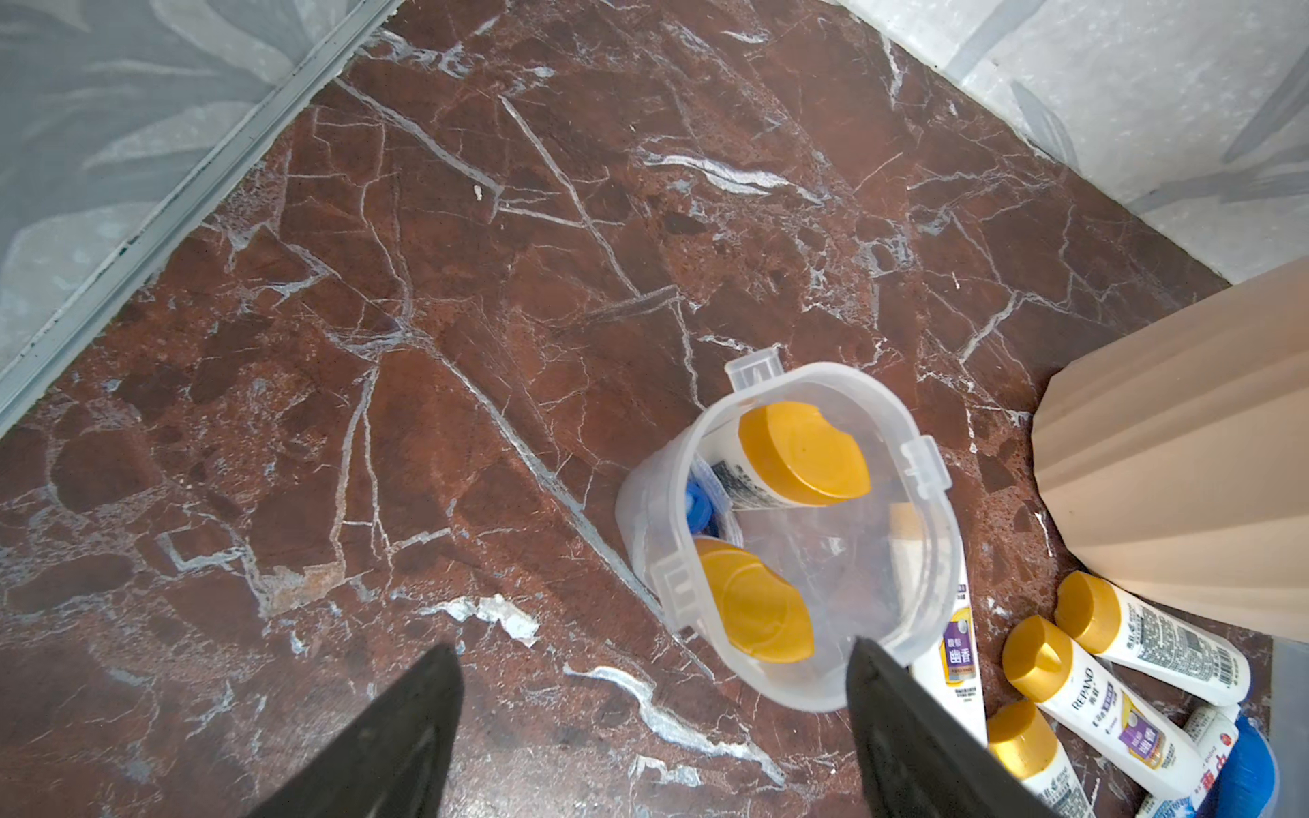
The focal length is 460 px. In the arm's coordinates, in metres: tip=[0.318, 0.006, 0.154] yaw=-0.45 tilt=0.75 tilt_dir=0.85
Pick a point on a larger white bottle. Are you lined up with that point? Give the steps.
Larger white bottle: at (1052, 671)
Where the gripper would land if lowered straight down: (580, 587)
Gap right in the image ≈ 0.262 m
Gap up in the image ≈ -0.047 m
Image right, in the arm's axes = (cos(yaw), sin(yaw)) = (cos(-0.45), sin(-0.45)) = (0.900, -0.435)
Image up, in the arm's axes = (-sin(yaw), cos(yaw)) = (0.435, 0.900)
Move = gap right · image right + gap up · image up = 0.262 · (0.900, -0.435) + (-0.047) · (0.435, 0.900) = (0.215, -0.156) m
Target = tip + move = (0.318, 0.006) + (0.215, -0.156) = (0.533, -0.150) m
Length of the move = √(0.215² + (-0.156)²) = 0.266 m
Lined up (within 0.02 m)? 0.266 ≥ 0.02, so no
